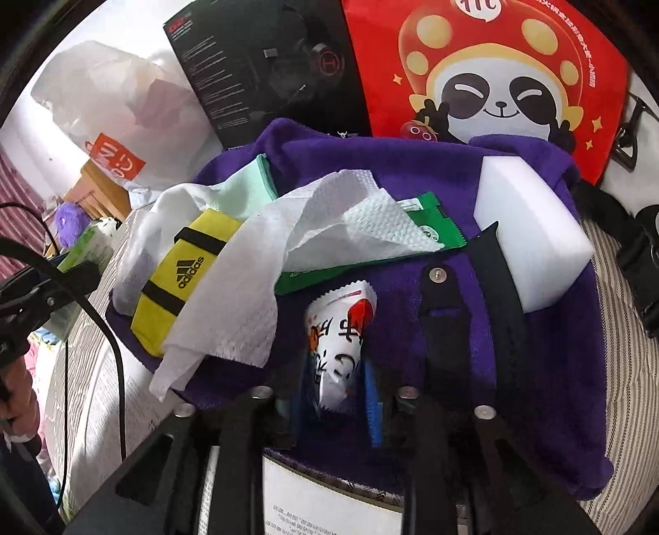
Input: Compare the depth of the white sponge at 531,231 and the black strap at 445,313; which is closer to the camera?
[A] the black strap [B] the white sponge
Output: B
Input: How far off is the tissue at 330,218 from whoever took this picture?
[A] 129 millimeters [B] 63 millimeters
Output: A
Input: What's the distance from my viewpoint to the green sachet at 433,222?
[A] 153 millimeters [B] 307 millimeters [C] 76 millimeters
Output: A
Input: how far is the white snack packet at 340,342 from the green sachet at 433,222 in real life
[A] 433 millimeters [B] 210 millimeters [C] 49 millimeters [D] 102 millimeters
Output: D
Input: For this image, determine the depth of the surface at 381,284.
[A] 73 millimeters [B] 145 millimeters [C] 289 millimeters [D] 574 millimeters
Output: B
